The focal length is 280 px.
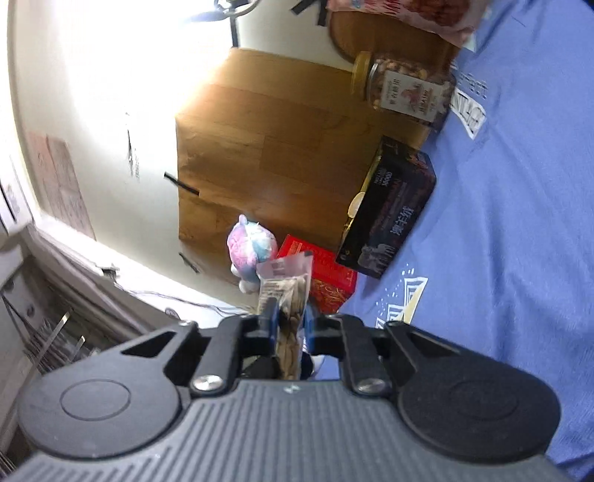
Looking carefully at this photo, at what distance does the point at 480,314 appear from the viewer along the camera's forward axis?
12.9cm

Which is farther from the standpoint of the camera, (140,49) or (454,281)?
(140,49)

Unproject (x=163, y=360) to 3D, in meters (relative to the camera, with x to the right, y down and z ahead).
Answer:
(-0.033, 0.031, 0.060)

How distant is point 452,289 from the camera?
0.566ft

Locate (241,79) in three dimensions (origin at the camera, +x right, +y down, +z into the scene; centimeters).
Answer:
(-9.9, -31.4, 46.5)

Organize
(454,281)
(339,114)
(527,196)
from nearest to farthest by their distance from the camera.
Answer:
(527,196) → (454,281) → (339,114)

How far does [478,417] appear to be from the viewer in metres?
0.038

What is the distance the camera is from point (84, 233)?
1064 millimetres

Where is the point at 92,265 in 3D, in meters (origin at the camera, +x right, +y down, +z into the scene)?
(-0.868, 0.107, 0.964)

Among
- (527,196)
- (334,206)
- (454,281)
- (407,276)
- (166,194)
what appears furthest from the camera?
(166,194)

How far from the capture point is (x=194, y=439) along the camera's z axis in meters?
0.038

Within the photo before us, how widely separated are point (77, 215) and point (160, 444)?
4.573ft

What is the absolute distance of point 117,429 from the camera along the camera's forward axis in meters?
0.035

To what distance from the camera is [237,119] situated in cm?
52.4

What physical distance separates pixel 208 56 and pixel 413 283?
21.32 inches

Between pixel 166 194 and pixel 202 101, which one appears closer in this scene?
pixel 202 101

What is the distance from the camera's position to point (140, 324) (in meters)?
1.045

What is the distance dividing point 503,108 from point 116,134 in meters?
0.875

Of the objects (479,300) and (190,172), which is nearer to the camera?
(479,300)

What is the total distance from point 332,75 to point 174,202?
1.808 feet

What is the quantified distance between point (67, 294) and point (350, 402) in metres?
1.946

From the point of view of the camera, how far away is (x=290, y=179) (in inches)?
23.28

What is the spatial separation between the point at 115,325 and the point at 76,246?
462 millimetres
